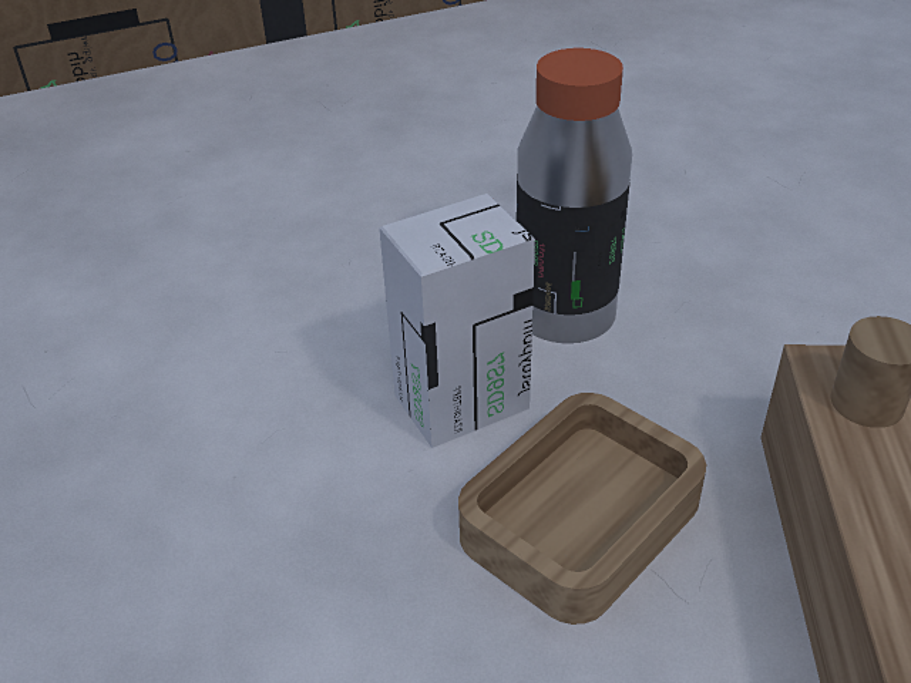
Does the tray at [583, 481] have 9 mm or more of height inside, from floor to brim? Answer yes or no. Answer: Yes
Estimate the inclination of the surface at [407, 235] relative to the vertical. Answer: 90°
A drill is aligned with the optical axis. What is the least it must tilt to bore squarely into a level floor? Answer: 49°
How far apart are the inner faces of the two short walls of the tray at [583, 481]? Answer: 62 mm
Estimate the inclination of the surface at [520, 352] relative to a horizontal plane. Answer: 90°
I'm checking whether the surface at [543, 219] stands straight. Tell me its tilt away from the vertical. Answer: 0°
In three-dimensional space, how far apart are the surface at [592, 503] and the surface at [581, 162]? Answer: 118 mm
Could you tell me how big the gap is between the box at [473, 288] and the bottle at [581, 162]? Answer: 24 mm
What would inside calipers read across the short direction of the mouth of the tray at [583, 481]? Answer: 44 mm
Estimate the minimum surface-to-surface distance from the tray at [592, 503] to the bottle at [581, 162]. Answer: 48 mm
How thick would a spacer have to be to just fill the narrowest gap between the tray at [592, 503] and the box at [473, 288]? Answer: 18 mm
